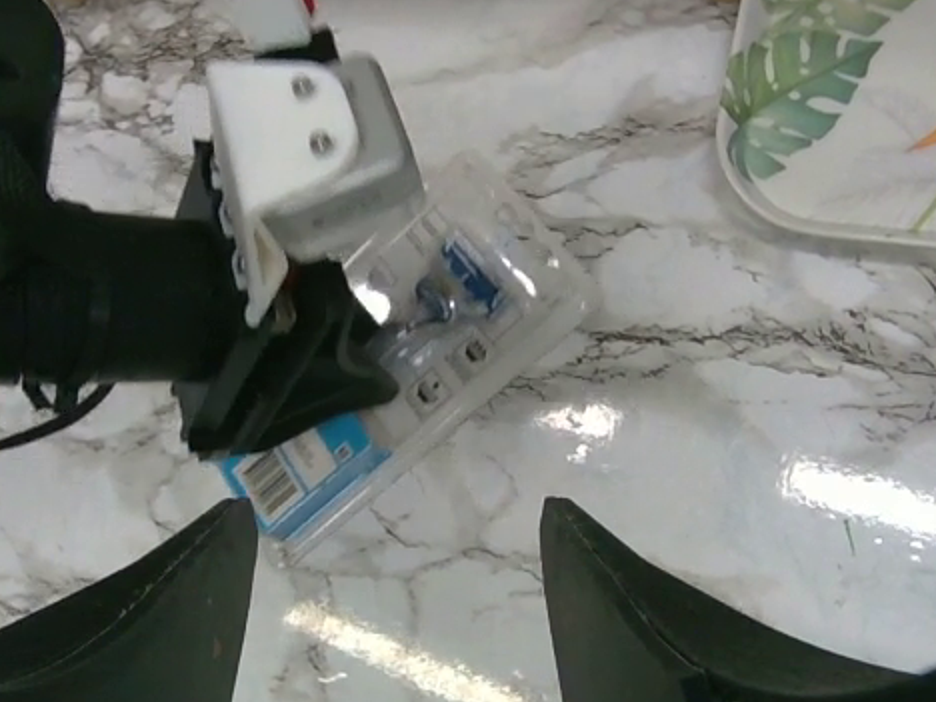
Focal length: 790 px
How far are the fingers' ends from the blue-card blister pack at (473, 291)?
Roughly 0.225 meters
